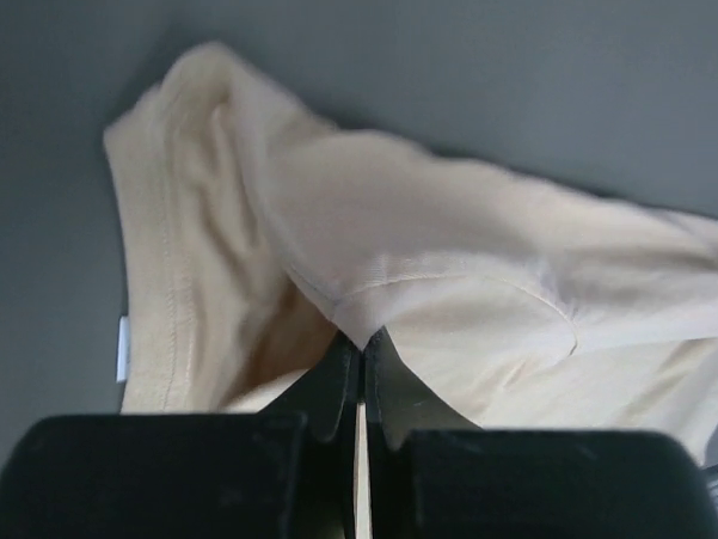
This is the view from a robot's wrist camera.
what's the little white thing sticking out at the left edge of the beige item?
it looks like a small tag or label.
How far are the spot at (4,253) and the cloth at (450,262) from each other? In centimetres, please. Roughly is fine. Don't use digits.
Seventeen centimetres
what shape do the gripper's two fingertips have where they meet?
they taper to a narrow point.
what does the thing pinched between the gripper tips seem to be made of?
it looks like soft fabric.
